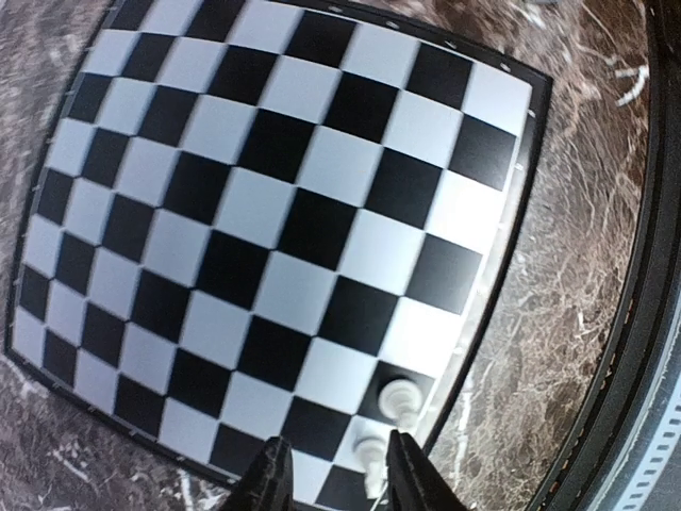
How much distance lies between the surface at column 569, row 310 and the surface at column 387, row 393, point to point? (Unit: inches) No need to be exact. Format: JSON
=> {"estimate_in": 5}
Where along the depth axis is the surface at column 109, row 431, counting from the camera? (Unit: inches) No need to be exact. Format: JSON
=> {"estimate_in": 8}
Estimate the distance between the camera and the surface at column 509, row 133. (Unit: inches) No need to be exact. Format: JSON
=> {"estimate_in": 6}
Estimate the true distance between the surface at column 509, row 133 and the surface at column 109, row 431. (Unit: inches) No need to be exact. Format: JSON
=> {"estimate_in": 12}
Along the viewing direction, how far away is the surface at column 569, row 310? (Unit: inches) No need to be exact. Format: JSON
=> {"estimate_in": 7}
Estimate how far from the lens the surface at column 77, row 405 is. (Unit: inches) No need to be exact. Format: JSON
=> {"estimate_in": 7}
Where along the depth axis is the surface at column 131, row 120, counting from the camera? (Unit: inches) No need to be exact. Format: JSON
=> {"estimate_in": 7}
Estimate how far from the lens the surface at column 387, row 393 is. (Unit: inches) No need to be exact. Format: JSON
=> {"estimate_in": 7}
